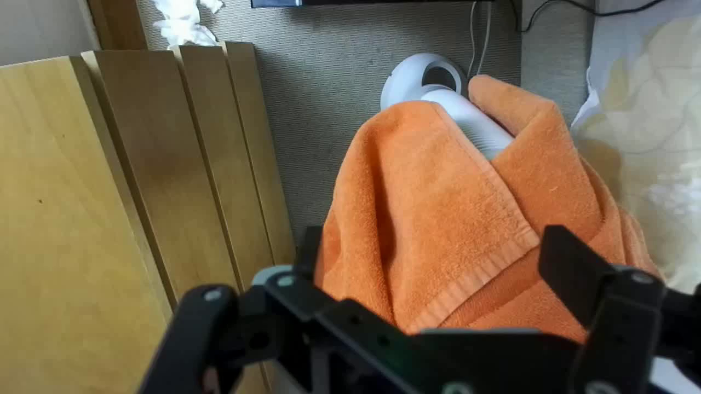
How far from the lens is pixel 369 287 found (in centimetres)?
31.1

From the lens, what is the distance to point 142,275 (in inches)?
21.55

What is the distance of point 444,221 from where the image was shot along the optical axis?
0.291 meters

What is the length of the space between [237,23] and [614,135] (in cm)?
95.6

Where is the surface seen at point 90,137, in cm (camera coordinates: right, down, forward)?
(-31.2, -7.4, 47.9)

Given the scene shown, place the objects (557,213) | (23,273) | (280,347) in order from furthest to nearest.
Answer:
1. (23,273)
2. (557,213)
3. (280,347)

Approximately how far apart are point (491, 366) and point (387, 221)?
27.7 cm

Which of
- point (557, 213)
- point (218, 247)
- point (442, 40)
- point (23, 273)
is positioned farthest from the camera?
point (442, 40)

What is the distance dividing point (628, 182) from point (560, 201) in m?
0.395

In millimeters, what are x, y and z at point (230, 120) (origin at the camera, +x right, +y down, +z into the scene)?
(-276, -177, 908)

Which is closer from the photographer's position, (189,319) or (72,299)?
(189,319)

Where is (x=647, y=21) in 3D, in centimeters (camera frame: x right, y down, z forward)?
(39.5, -23.9, 54.0)

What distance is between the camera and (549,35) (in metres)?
0.766

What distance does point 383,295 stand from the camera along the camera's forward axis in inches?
12.12

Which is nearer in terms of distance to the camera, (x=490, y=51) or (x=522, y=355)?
(x=522, y=355)

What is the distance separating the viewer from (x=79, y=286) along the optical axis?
0.559m

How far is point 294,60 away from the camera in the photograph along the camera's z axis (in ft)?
3.726

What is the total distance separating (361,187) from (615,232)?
0.200m

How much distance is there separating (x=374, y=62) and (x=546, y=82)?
481 millimetres

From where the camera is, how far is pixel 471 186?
29.1 centimetres

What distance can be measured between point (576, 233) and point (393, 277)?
0.134 metres

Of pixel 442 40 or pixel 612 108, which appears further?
pixel 442 40

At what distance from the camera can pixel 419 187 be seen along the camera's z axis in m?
0.325
